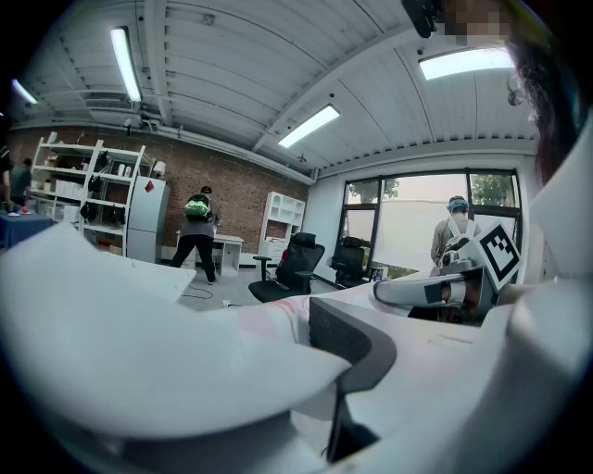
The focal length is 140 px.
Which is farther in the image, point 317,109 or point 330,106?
point 317,109

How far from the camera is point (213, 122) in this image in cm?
197.1

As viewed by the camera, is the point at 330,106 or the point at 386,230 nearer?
the point at 330,106

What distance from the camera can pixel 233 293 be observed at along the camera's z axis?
1879mm

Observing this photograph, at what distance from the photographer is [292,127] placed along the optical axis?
205.7 centimetres

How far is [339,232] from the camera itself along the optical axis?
10.309 feet

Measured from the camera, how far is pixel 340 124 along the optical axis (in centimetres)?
179.8

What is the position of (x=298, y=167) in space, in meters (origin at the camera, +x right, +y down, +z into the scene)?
(0.041, -1.802, 3.548)

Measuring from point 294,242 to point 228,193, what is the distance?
2.01 metres

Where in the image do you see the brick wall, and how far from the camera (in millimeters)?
[243, 205], 2976 millimeters

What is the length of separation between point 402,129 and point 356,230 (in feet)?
6.97

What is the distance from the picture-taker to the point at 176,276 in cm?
56.2

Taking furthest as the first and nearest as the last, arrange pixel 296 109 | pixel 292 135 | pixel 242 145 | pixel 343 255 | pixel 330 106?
pixel 242 145 → pixel 343 255 → pixel 292 135 → pixel 296 109 → pixel 330 106

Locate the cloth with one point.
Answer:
[273, 319]

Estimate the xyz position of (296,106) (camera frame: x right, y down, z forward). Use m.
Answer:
(-0.016, -1.612, 1.392)

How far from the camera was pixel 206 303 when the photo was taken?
1454mm

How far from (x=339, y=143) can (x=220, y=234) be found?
9.858 ft

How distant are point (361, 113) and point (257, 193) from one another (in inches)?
101.11

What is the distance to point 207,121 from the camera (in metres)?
1.93
